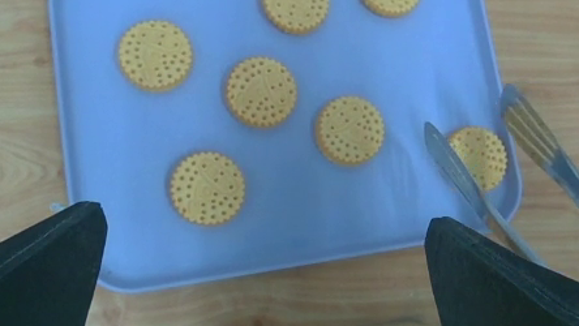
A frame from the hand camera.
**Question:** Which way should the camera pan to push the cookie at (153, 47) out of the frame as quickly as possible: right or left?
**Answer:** Right

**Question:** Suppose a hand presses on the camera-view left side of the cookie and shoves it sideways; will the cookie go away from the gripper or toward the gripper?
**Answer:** Toward the gripper

